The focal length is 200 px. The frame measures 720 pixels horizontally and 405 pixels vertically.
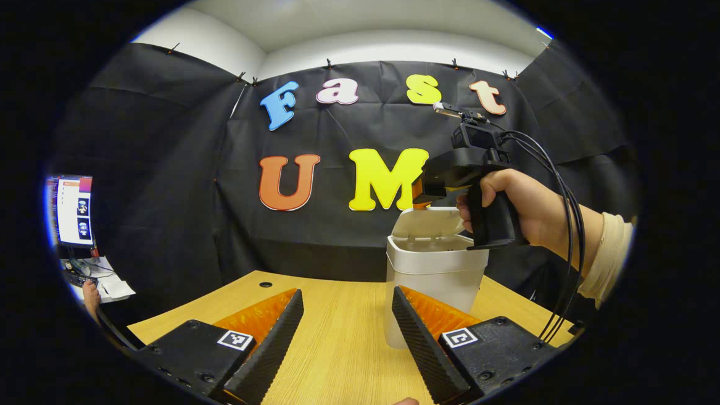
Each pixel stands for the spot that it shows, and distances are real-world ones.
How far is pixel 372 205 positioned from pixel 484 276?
0.640 meters

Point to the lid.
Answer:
(426,224)

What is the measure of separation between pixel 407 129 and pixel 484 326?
0.862m

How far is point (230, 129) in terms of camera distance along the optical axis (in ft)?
2.674

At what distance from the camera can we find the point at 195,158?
2.143 feet

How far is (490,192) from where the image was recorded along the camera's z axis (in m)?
0.195

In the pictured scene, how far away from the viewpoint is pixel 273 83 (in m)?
0.880

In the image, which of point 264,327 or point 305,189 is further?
point 305,189

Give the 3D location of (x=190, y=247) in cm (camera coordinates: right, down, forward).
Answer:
(-74.4, 22.0, 60.7)

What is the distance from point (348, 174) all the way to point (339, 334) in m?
0.647

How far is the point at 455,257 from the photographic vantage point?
28.4cm

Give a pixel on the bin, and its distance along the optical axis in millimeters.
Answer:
(432,278), 288 millimeters

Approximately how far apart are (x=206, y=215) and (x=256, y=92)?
2.756 feet

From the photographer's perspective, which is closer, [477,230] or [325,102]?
[477,230]

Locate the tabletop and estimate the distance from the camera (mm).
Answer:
(339, 352), 301 mm

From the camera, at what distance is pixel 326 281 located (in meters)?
0.728

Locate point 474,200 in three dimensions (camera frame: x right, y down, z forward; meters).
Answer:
(0.154, -0.005, 0.232)

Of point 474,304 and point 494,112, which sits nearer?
point 474,304

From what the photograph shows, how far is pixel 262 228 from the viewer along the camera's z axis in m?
0.771

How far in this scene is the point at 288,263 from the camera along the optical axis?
0.761 metres
